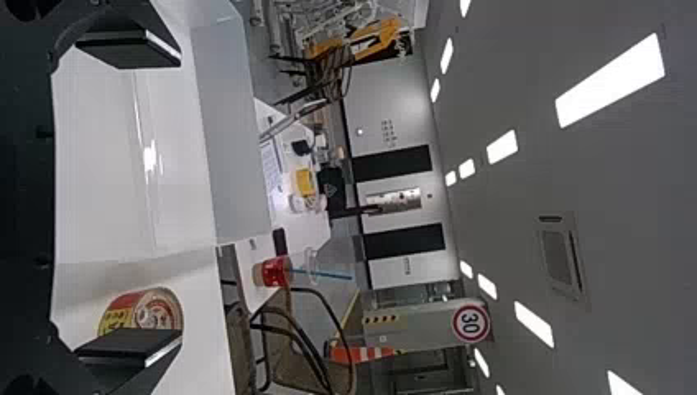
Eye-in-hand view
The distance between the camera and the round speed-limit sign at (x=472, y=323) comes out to 427 cm.
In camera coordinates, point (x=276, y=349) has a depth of 167 cm.
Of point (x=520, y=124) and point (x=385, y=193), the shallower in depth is point (x=520, y=124).
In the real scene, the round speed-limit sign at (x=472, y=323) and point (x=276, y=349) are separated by 327 cm, point to point.
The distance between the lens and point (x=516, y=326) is 528 cm.
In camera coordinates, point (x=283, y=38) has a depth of 432 cm.
